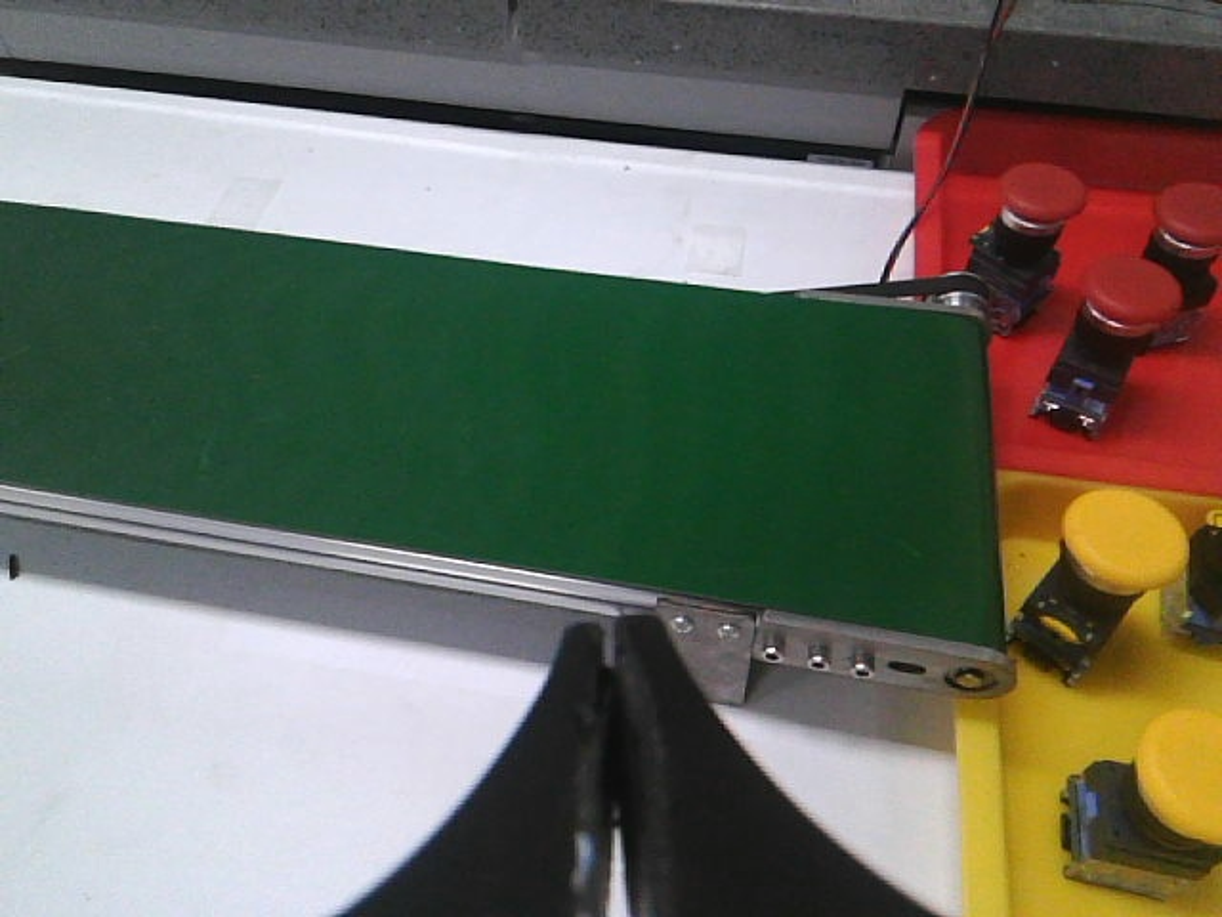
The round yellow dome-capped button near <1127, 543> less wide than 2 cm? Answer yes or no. no
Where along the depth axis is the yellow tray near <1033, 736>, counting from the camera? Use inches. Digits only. 13.6
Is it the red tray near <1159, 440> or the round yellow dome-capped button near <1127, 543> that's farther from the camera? red tray
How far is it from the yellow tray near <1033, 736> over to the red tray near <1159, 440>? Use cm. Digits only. 16.4
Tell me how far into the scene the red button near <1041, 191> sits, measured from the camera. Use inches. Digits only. 16.5
